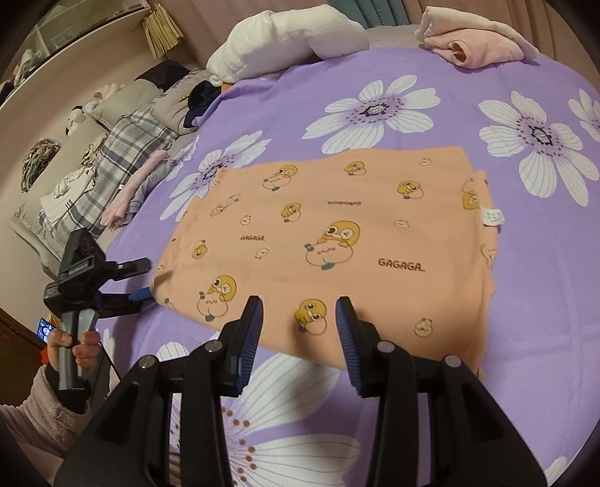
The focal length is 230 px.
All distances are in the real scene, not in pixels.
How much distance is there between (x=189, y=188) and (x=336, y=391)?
0.458m

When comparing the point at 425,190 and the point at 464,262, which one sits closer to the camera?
the point at 464,262

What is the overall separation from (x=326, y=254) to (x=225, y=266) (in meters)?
0.105

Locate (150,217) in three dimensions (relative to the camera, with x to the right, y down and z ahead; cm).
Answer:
(-35.1, -6.5, 45.3)

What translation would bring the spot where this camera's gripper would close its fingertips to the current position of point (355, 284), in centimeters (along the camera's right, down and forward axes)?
(3.8, -0.9, 2.9)

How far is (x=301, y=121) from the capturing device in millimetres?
411

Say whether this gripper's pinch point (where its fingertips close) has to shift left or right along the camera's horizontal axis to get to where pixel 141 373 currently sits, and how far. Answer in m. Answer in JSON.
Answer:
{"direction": "left", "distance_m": 0.057}

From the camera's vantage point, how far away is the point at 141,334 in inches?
9.49

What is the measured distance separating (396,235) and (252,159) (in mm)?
308

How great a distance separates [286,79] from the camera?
19.48 inches

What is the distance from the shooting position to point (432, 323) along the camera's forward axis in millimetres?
121

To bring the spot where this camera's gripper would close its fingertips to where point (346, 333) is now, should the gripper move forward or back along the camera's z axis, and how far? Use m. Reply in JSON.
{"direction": "back", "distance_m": 0.036}

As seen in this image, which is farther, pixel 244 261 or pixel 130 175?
pixel 130 175

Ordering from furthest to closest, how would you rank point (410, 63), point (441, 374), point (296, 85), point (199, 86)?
point (199, 86)
point (296, 85)
point (410, 63)
point (441, 374)

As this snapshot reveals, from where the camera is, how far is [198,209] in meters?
0.330

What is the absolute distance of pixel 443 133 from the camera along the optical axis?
24.0cm

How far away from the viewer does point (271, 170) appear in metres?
0.308

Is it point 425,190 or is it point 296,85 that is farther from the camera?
point 296,85

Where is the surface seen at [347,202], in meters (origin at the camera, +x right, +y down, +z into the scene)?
(0.045, -0.042, 0.217)

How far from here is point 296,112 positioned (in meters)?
0.449

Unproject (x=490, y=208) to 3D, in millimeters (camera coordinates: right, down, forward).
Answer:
(164, -33, 147)

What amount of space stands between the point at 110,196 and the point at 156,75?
961 millimetres

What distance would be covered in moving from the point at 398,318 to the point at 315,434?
0.327 ft

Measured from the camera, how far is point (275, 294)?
179 millimetres

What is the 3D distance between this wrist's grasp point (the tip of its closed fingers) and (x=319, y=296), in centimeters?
3.7

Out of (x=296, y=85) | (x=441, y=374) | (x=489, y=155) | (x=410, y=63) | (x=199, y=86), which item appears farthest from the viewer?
(x=199, y=86)

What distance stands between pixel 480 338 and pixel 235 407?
185mm
